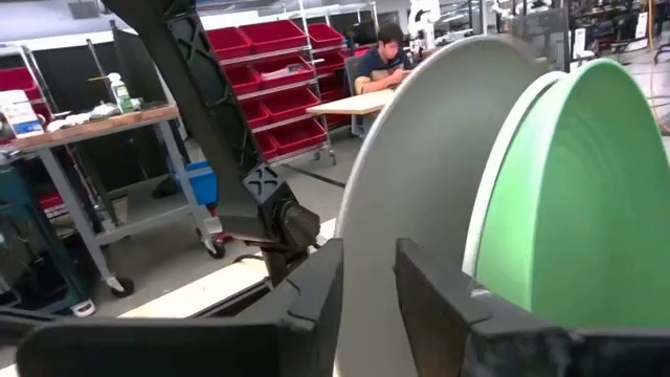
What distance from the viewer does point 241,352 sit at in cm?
3.5

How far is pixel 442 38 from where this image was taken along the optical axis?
310.8 cm

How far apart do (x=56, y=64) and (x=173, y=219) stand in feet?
7.458

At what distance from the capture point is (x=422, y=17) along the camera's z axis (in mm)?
2930

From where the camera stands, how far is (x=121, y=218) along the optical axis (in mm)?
2171

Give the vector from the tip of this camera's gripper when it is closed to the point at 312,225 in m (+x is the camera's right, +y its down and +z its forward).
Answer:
(-0.038, 0.021, 0.275)

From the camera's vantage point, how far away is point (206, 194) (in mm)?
2198

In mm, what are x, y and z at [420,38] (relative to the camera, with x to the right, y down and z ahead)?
(747, -1362, 3014)

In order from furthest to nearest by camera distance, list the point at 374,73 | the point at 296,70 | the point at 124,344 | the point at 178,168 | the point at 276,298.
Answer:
1. the point at 296,70
2. the point at 374,73
3. the point at 178,168
4. the point at 276,298
5. the point at 124,344

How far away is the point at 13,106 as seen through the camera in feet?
5.394

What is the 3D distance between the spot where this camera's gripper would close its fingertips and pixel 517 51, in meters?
0.164

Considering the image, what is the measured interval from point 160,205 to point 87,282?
630 mm

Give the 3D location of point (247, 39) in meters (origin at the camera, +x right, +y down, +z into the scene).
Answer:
(-0.788, -1.340, 2.986)

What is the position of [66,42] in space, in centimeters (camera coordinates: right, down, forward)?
(-254.9, -140.0, 316.8)

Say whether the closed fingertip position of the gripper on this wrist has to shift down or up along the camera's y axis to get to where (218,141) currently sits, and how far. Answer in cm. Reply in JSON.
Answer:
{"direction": "up", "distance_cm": 6.5}

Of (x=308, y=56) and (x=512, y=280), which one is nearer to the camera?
(x=512, y=280)

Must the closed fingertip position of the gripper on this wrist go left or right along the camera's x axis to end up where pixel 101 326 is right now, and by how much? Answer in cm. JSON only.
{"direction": "left", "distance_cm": 3.5}

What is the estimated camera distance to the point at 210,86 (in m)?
0.306

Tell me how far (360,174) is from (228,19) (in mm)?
3399

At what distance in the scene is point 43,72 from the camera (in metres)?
3.027

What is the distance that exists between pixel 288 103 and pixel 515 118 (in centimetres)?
336.3

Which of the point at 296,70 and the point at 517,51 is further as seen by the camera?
the point at 296,70

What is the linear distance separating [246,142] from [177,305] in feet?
0.851

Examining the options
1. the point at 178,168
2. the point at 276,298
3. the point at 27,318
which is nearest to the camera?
the point at 276,298

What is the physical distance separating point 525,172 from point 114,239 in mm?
2273

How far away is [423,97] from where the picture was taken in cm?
16.9

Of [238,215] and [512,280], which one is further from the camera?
[238,215]
